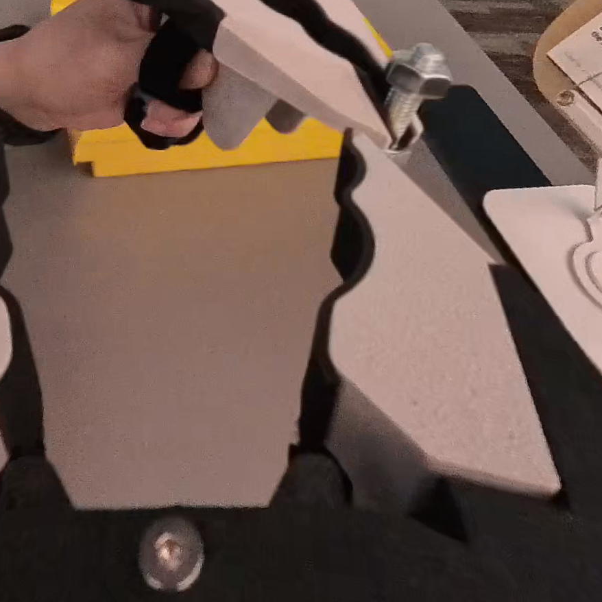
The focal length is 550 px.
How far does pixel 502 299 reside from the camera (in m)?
0.091

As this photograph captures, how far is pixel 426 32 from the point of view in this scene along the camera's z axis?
73.9cm

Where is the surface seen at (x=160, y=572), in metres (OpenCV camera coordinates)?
(-0.014, 0.025, 0.058)

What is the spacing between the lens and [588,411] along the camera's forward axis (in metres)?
0.080

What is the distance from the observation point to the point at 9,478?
0.060 metres

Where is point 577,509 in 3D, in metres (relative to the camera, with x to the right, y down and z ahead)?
(0.026, 0.019, 0.071)

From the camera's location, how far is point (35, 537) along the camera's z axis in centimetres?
5.3

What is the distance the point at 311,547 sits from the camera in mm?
58

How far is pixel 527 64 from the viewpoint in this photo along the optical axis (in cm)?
229.0

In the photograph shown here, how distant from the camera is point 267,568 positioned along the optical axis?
2.22 inches

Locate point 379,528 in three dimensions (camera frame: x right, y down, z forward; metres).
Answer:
(0.006, 0.020, 0.061)

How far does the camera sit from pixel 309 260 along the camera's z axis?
48.0cm
